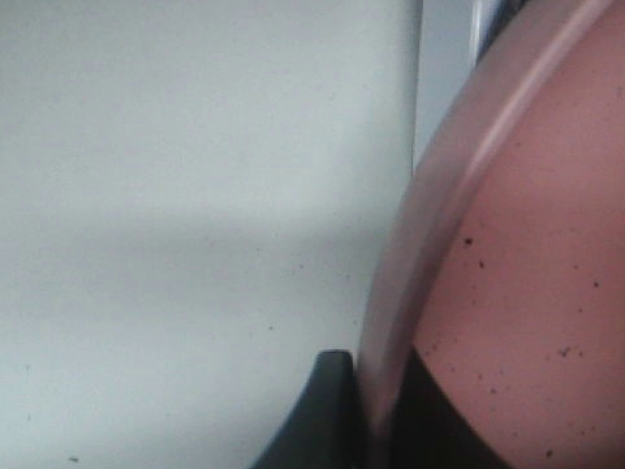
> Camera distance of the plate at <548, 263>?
The camera is 12.4cm from the plate at <548, 263>.
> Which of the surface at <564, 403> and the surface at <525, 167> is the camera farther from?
The farther one is the surface at <564, 403>.
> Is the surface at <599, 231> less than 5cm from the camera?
no
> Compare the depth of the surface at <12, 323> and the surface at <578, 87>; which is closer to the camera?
The closer one is the surface at <578, 87>.
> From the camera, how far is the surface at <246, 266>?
Estimated at 18.5cm.
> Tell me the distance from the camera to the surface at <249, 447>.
Looks like 19.3cm.
